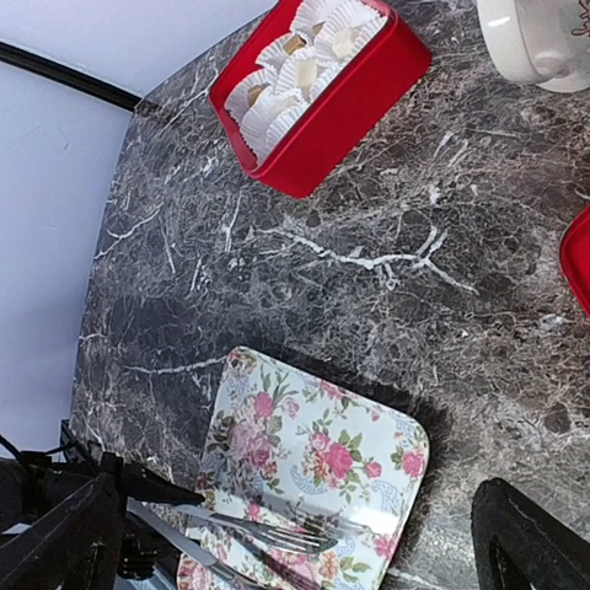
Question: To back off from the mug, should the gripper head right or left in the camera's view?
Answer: Left

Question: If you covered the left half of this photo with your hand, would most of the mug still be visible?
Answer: Yes

